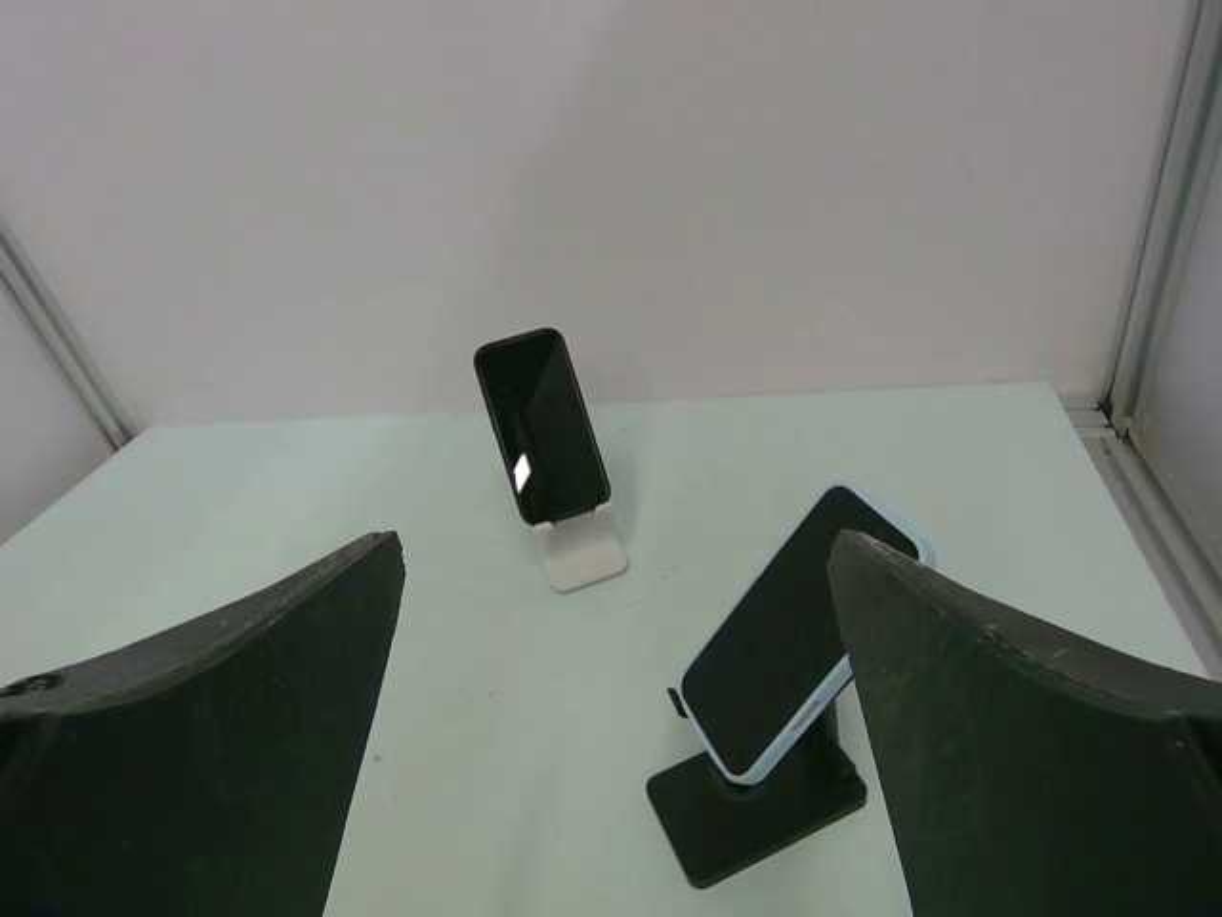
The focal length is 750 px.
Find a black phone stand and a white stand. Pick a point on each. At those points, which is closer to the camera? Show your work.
Black phone stand: at (722, 826), depth ≈ 41.6 cm
White stand: at (583, 553), depth ≈ 62.6 cm
Compare the depths: 41.6 < 62.6
Answer: black phone stand
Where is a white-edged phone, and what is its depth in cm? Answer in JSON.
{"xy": [770, 669], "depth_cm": 36.4}
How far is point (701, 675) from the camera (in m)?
0.400
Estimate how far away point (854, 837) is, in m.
0.406
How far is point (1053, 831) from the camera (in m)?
0.074
